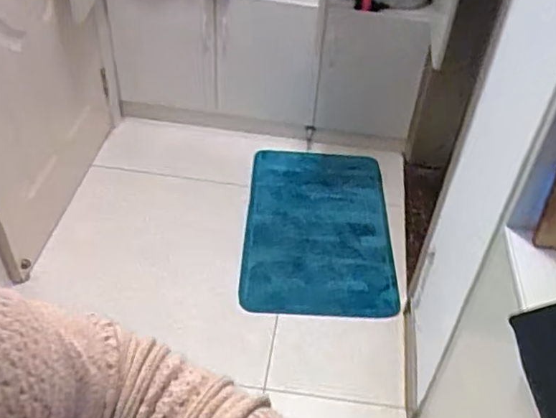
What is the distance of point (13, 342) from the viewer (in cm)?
25.8

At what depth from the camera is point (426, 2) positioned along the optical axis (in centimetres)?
200.8

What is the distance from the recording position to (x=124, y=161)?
7.194 ft

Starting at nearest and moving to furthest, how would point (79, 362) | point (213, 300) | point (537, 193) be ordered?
point (79, 362), point (537, 193), point (213, 300)

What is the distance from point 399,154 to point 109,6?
4.065ft

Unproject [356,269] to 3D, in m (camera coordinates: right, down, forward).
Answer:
(0.255, 0.197, 1.851)

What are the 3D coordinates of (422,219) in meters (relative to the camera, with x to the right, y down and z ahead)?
(0.499, 0.036, 1.954)

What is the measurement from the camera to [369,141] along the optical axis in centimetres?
232.1

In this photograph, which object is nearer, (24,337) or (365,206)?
(24,337)

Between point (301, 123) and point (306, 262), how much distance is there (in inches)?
26.72

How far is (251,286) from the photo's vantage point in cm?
177.7

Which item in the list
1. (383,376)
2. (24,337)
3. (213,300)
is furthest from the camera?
(213,300)

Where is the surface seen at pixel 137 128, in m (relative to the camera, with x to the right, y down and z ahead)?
(-0.550, -0.317, 2.284)

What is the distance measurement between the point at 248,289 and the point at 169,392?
145.4cm

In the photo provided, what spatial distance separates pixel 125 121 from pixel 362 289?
1.158 m

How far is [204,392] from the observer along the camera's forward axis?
0.335 meters

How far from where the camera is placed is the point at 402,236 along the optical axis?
1.906m

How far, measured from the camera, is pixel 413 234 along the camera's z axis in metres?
1.874

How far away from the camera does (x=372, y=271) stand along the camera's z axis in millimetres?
1843

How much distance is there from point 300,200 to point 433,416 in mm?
930

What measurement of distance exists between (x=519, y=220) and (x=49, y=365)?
822 millimetres

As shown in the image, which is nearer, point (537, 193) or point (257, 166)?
point (537, 193)

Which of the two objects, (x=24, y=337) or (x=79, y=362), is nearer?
(x=24, y=337)
